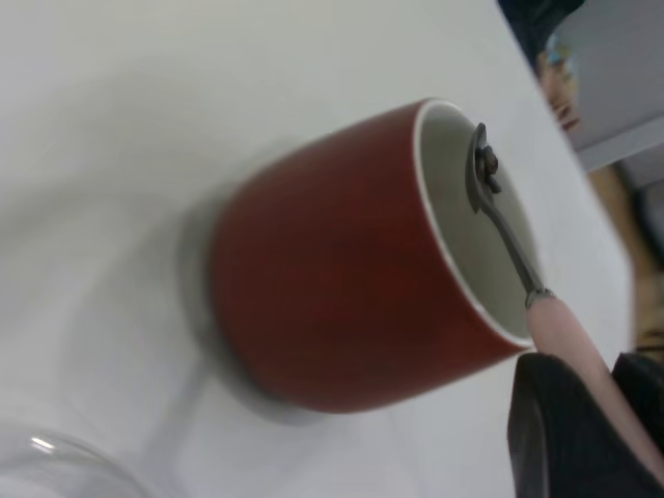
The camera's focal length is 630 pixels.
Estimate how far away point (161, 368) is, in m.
0.194
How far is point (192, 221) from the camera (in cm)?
22.2
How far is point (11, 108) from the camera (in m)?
0.183
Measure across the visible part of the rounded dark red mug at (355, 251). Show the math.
Actual span: about 8.5 cm
Edges: (318, 140), (404, 397)
Span in the image = sqrt((404 - 318)^2 + (397 - 140)^2) = 271 px
